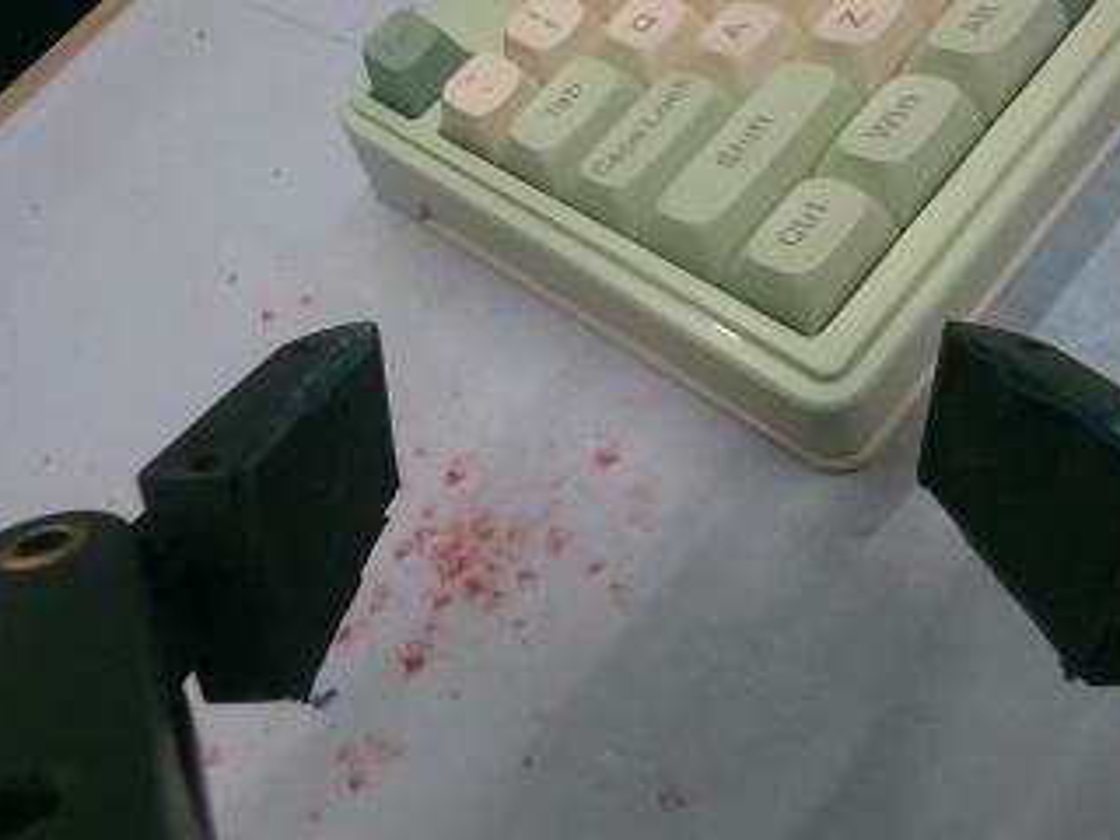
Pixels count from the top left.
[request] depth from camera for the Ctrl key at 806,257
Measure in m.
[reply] 0.111 metres
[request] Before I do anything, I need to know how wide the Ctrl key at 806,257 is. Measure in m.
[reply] 0.022 metres
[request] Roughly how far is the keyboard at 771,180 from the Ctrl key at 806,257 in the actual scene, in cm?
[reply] 1.8 centimetres
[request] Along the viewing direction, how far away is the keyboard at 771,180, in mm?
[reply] 121 millimetres
